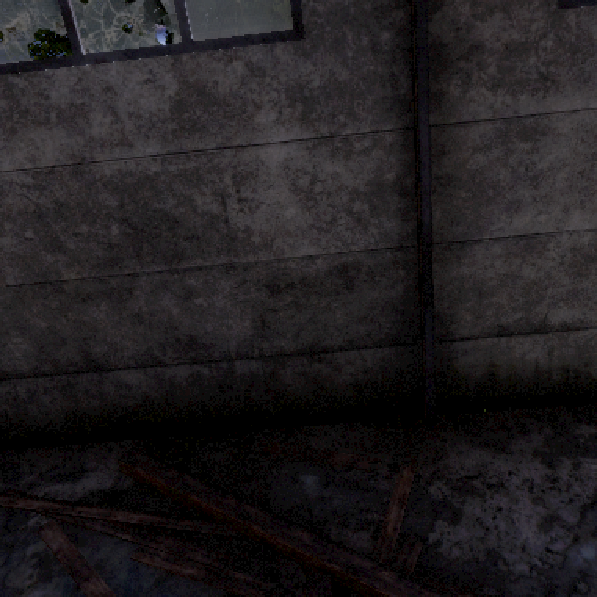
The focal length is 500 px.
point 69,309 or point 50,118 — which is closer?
point 50,118

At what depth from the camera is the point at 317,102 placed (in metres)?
4.90

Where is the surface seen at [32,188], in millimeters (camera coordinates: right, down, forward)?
(-2889, -1229, 5513)

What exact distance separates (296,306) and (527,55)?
364 cm

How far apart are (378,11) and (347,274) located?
2794mm

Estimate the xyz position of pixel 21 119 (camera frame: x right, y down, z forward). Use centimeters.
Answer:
(-285, -187, 515)

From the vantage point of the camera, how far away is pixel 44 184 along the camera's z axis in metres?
5.48

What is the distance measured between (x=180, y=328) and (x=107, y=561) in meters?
2.55

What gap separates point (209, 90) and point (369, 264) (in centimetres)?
256

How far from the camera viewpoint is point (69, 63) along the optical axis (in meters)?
4.90

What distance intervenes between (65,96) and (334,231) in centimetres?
311

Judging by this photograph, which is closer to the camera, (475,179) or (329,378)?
(475,179)

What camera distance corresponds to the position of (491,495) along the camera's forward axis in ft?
18.6

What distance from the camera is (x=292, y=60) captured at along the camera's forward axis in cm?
472

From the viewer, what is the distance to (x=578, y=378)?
6.42 meters

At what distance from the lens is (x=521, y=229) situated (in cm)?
546

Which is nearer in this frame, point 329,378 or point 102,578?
point 102,578

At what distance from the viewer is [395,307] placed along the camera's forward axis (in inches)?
238

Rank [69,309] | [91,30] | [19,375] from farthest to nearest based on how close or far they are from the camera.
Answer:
[91,30]
[19,375]
[69,309]

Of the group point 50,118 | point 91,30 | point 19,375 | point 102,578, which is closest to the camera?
point 50,118

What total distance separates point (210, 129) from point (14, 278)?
3.01 m

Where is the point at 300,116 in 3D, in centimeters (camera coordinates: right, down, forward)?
(2, -188, 498)

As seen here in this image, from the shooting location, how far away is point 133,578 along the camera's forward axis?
549 centimetres
